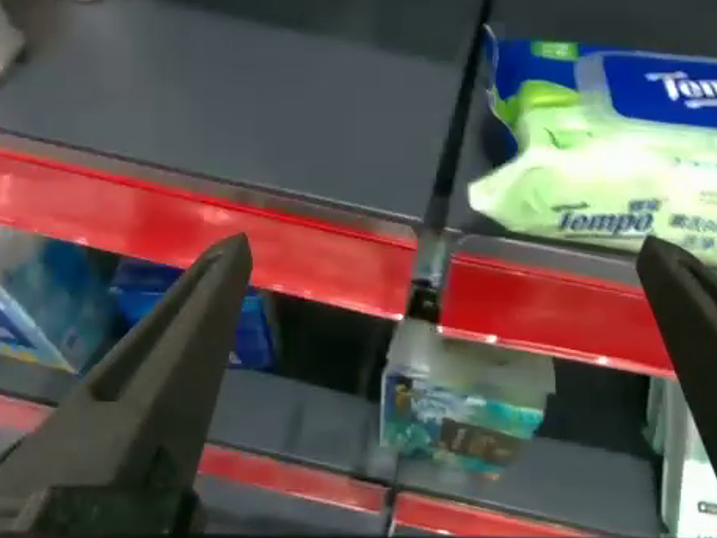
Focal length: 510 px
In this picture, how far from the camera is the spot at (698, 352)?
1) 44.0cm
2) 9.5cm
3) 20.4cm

2

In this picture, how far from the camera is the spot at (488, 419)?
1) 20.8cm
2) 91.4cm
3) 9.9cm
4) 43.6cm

4

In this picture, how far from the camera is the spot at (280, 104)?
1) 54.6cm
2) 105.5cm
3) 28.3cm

3

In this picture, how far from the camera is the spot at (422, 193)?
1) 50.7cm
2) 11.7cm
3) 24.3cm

3

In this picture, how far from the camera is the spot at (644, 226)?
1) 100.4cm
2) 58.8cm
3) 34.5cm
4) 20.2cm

4

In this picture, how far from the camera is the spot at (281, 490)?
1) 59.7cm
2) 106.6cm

1

